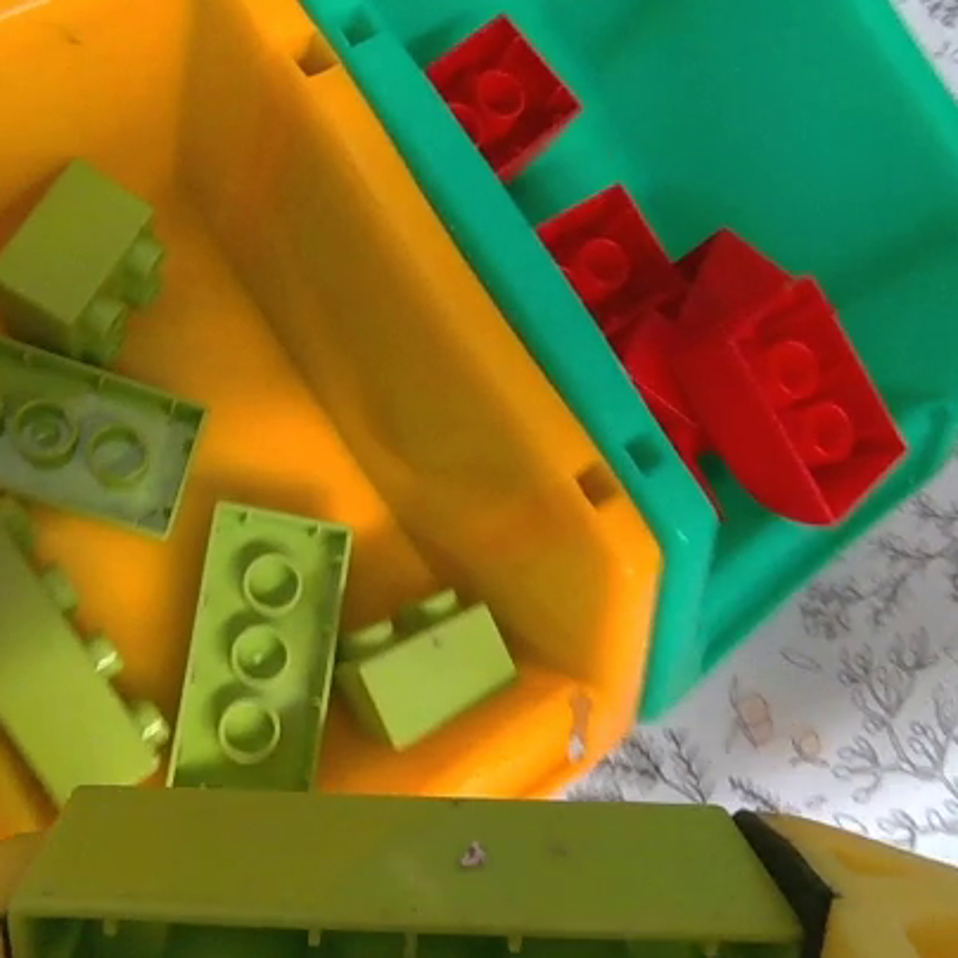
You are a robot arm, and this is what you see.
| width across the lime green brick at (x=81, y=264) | 3.0 centimetres |
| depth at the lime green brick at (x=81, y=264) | 18.4 centimetres |
